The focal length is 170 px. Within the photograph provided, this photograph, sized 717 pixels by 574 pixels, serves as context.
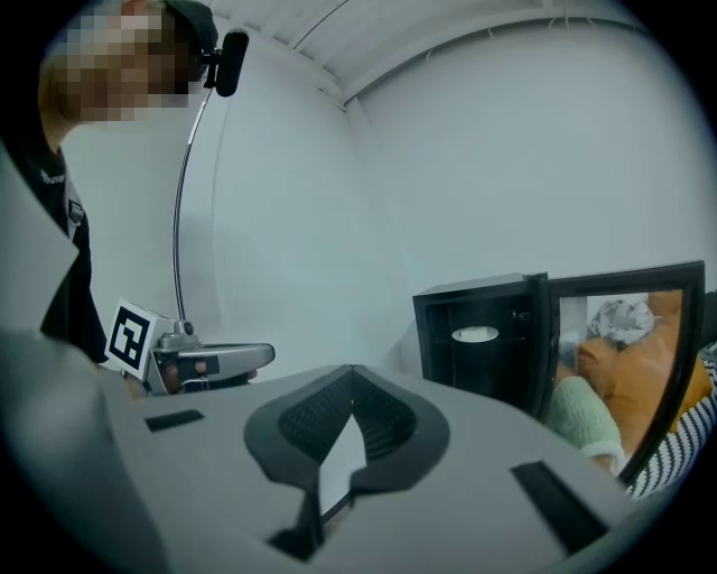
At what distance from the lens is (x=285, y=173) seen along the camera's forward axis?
2.080ft

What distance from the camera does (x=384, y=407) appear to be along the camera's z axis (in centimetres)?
7.5

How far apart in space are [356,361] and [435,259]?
0.701m

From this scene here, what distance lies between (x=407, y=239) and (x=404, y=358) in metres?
0.783

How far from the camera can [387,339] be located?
98.6 centimetres

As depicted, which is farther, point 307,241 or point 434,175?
point 434,175

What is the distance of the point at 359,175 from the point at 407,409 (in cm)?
126.0

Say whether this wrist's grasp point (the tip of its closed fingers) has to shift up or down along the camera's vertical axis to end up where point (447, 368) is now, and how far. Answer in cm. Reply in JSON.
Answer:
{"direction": "down", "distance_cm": 31.9}

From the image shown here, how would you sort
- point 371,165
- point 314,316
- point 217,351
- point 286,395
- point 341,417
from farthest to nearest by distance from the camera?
point 371,165 → point 314,316 → point 217,351 → point 341,417 → point 286,395

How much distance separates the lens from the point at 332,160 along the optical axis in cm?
86.5

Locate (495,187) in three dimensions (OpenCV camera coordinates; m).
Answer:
(0.706, -0.500, 0.660)

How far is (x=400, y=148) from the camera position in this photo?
0.934 metres

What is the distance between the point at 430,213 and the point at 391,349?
0.850 m

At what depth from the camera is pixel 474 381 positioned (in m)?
0.646

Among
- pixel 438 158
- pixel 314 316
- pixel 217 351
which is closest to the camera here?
pixel 217 351

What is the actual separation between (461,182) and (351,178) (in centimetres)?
65.1

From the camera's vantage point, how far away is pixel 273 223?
58.3 cm

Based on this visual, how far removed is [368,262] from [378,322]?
0.344 m

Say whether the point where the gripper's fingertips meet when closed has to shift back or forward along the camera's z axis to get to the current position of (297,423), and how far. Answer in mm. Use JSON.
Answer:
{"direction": "back", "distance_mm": 48}

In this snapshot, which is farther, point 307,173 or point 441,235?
point 441,235

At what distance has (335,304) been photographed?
0.748 metres

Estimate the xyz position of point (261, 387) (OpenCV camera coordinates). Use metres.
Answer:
(-0.047, 0.050, 0.068)

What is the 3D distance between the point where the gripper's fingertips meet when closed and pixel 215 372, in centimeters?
14.7

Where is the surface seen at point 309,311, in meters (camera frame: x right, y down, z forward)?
(-0.193, 0.104, 0.651)

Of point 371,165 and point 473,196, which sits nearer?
point 473,196

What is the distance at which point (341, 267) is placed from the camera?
80.3cm

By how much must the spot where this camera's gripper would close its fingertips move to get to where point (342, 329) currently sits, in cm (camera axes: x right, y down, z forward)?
(-6.8, 14.9, 64.8)
